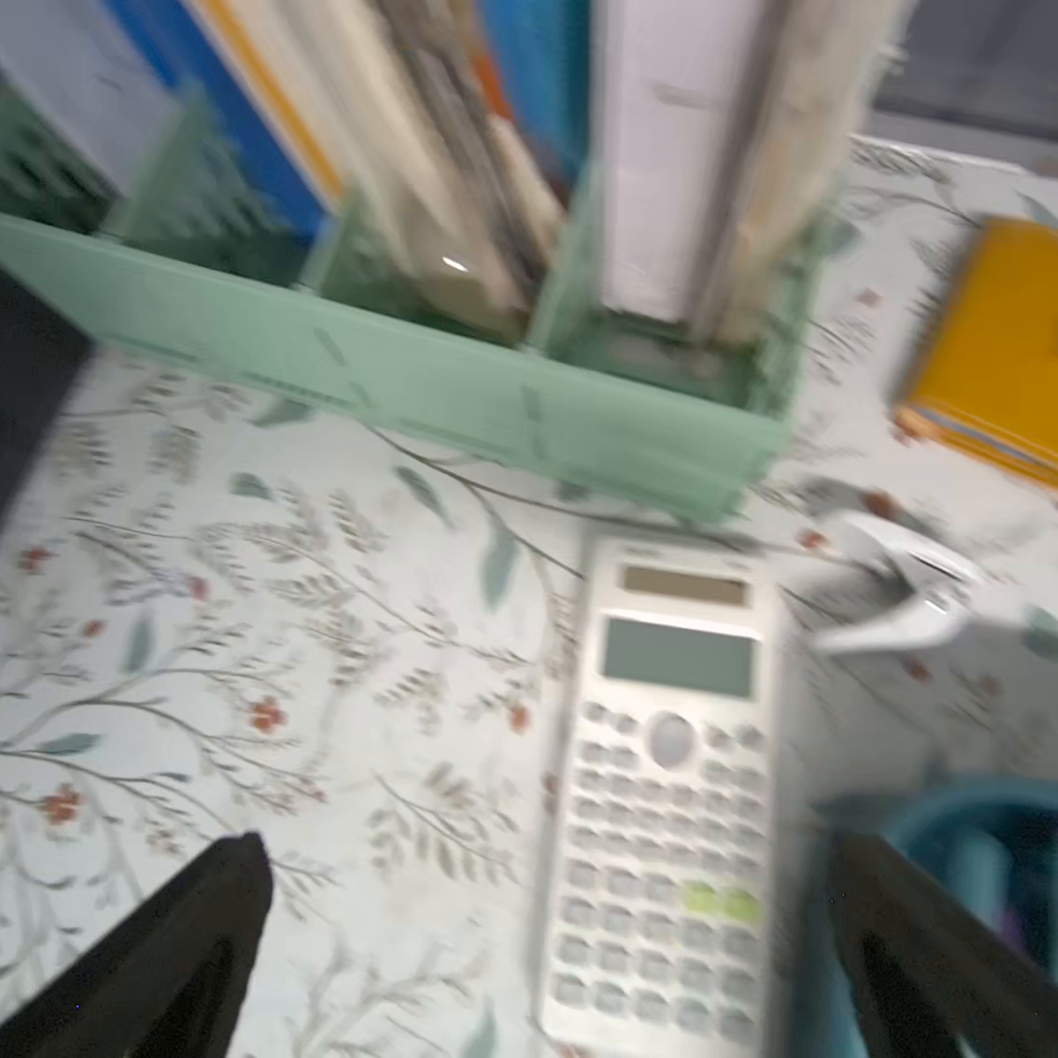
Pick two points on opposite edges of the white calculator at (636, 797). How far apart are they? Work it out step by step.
Actual span ≈ 7.5 cm
Endpoints: (562, 794), (771, 805)
Span in pixels = √((771 - 562)² + (805 - 794)²) = 209 px
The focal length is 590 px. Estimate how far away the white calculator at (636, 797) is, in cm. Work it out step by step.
Distance from the camera = focal length · actual span / span in pixels = 590 · 7.5 / 209 = 21.2 cm
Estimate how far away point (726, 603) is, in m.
0.234
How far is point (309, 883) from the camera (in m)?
0.232
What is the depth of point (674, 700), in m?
0.225
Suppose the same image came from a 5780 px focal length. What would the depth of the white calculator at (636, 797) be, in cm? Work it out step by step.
Distance from the camera = focal length · actual span / span in pixels = 5780 · 7.5 / 209 = 207.4 cm
